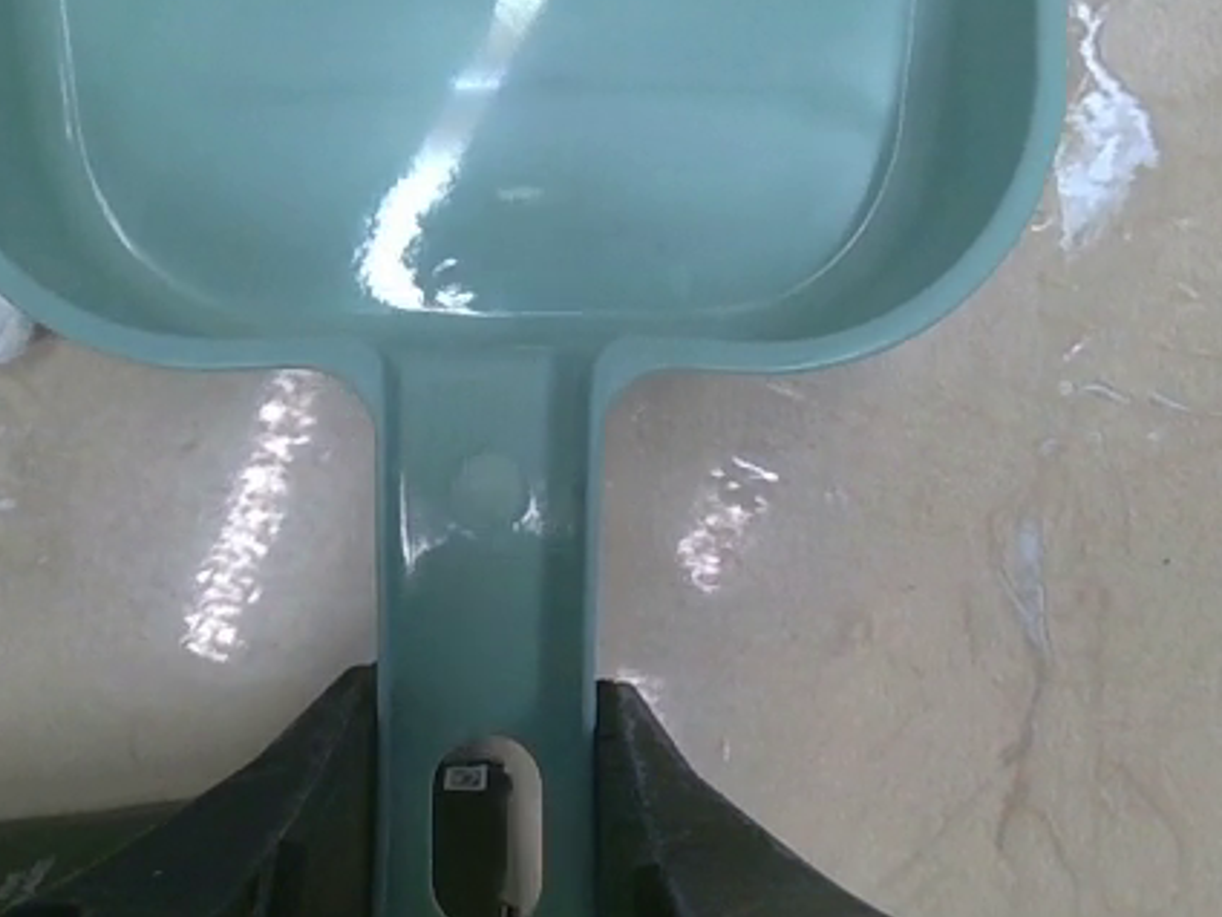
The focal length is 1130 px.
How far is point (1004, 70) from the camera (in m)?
0.135
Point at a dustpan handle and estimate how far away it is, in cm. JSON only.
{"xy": [488, 436], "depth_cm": 12.8}
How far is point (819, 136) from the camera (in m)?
0.152
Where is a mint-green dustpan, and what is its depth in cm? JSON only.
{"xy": [488, 113], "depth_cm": 15.3}
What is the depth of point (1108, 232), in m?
0.176
